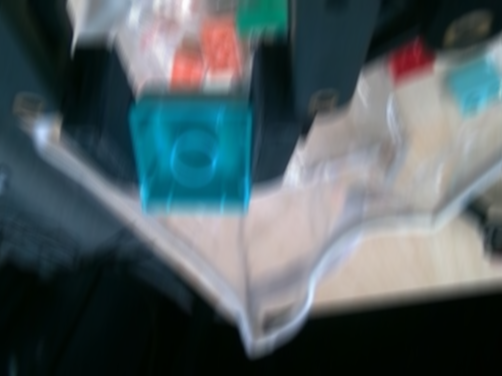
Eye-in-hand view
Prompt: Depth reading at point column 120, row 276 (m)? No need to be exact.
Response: about 1.5 m

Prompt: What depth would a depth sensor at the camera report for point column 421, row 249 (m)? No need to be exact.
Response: about 0.5 m

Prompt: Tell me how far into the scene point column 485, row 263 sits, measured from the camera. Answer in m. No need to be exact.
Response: about 0.5 m

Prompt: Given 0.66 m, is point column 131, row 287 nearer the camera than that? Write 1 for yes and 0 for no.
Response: 0

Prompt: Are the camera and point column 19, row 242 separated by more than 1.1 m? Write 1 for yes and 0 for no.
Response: 1

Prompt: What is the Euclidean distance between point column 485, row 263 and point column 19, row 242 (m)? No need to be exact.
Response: about 1.9 m

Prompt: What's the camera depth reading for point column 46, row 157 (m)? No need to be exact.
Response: about 1.3 m

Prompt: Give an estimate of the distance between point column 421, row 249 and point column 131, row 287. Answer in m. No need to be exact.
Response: about 1.4 m

